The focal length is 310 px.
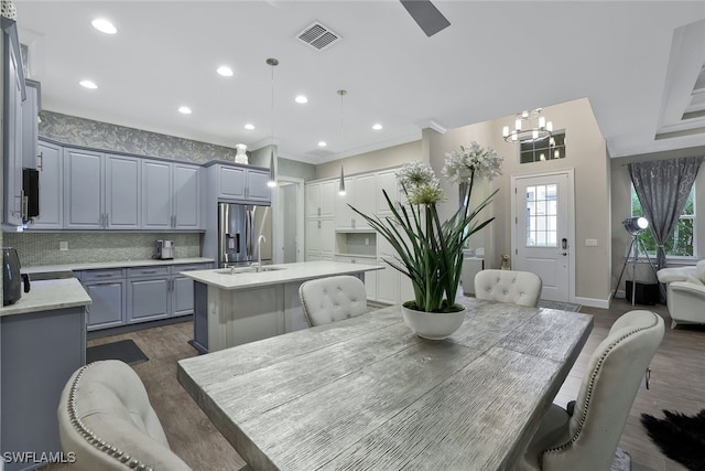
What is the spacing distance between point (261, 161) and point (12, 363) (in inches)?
173

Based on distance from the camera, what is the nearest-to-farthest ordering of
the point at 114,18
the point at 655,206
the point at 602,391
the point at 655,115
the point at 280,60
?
the point at 602,391 → the point at 114,18 → the point at 280,60 → the point at 655,115 → the point at 655,206

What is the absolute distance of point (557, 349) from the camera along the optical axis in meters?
1.29

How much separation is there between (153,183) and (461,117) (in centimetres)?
434

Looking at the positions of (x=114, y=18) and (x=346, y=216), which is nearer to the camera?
(x=114, y=18)

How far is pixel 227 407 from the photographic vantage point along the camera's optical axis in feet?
2.78

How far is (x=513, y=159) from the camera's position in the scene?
610 cm

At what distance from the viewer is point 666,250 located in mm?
5520

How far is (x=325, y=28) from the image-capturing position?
2383 mm

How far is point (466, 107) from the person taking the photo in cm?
382

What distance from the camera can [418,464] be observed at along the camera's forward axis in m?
0.65

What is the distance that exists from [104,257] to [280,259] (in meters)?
2.51

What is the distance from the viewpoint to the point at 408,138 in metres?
5.16

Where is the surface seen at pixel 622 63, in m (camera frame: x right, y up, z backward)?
(2.37, 1.50, -2.72)

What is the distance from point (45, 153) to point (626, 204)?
8.94 meters

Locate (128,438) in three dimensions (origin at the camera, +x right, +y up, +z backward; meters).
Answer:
(-0.33, -0.30, -0.45)

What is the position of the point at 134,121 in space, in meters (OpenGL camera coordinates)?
(-3.02, 1.58, -4.33)

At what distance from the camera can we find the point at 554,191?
5.62 meters

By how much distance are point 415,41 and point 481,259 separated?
468cm

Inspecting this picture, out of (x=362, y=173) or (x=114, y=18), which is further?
(x=362, y=173)

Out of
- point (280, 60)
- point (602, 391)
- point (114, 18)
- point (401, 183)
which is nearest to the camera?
point (602, 391)

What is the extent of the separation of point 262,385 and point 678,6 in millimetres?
3325

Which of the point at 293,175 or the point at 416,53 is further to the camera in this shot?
the point at 293,175
